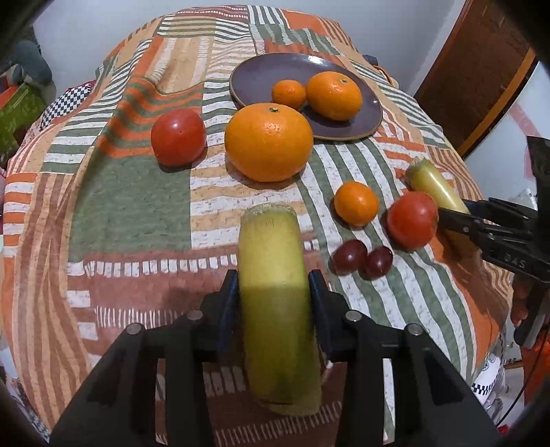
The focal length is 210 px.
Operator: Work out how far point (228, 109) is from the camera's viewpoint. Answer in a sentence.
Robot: From the lens, point (228, 109) is about 19.5 cm away.
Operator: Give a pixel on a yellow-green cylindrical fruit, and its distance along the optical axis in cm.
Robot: (275, 275), 9.8 cm
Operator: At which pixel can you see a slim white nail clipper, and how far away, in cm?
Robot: I can't find the slim white nail clipper in this picture.
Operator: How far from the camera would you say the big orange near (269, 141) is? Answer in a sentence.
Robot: The big orange near (269, 141) appears at a camera distance of 13.0 cm.
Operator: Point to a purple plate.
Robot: (265, 74)
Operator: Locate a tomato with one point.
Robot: (178, 137)
